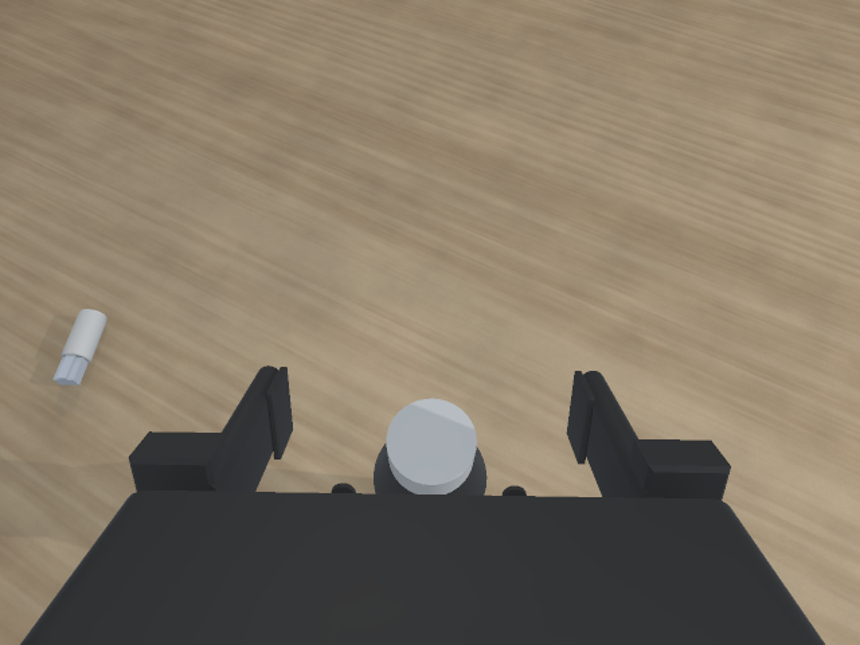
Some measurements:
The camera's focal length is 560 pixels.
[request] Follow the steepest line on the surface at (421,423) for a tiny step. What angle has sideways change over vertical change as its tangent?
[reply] 90 degrees
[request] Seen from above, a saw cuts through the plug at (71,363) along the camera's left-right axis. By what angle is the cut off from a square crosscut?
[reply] 0 degrees
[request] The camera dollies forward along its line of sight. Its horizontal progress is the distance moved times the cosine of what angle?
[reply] 57 degrees
